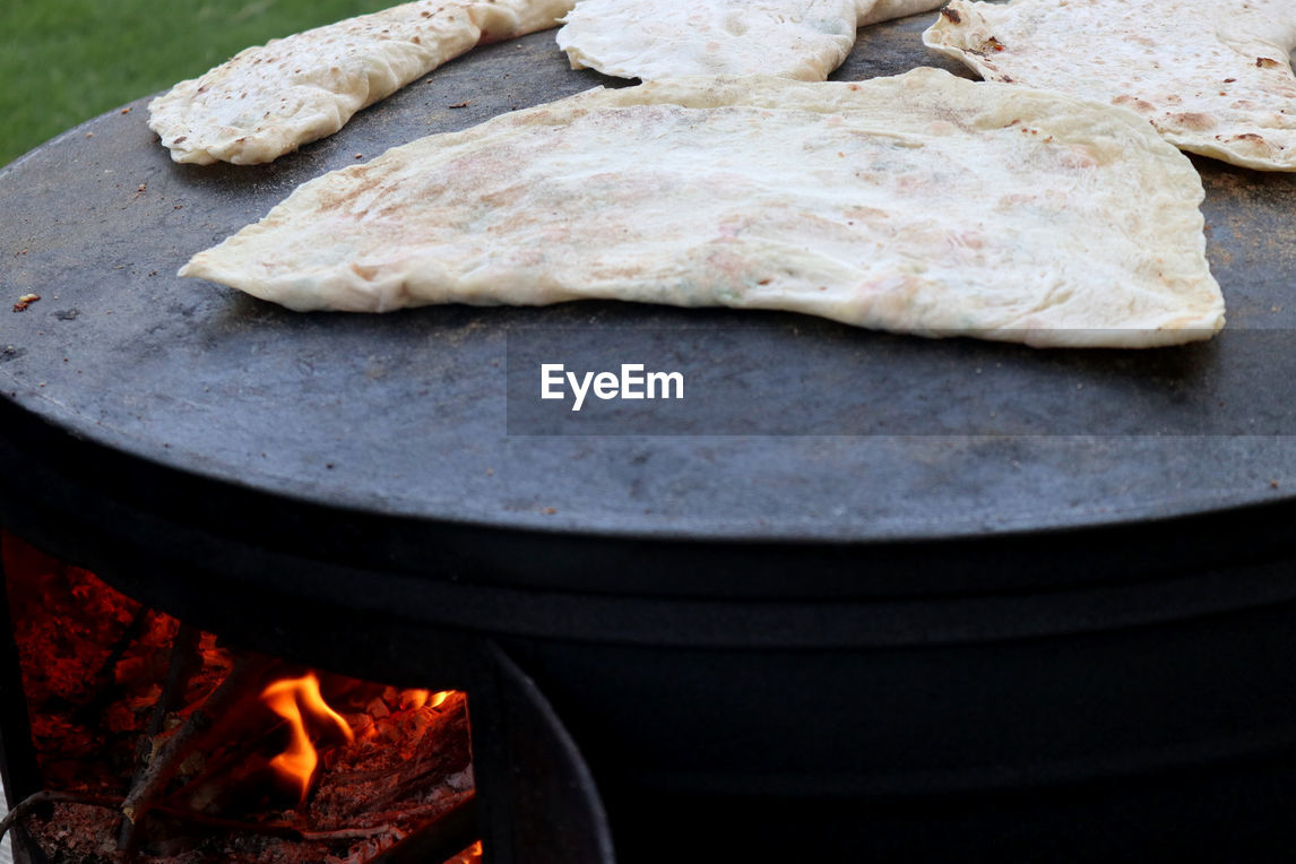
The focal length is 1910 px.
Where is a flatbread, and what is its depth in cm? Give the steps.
Position in the image: (768, 214)
Endpoints: (196, 257), (1202, 221)
Span in the image = √((1202 - 196)² + (257 - 221)²) = 1007 px
True span ≈ 39.0 cm
Depth = focal length × true span / span in the image = 1910 × 39.0 / 1007 = 74.0 cm
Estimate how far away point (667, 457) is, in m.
0.630
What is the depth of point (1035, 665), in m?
0.611
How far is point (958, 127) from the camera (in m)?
0.807
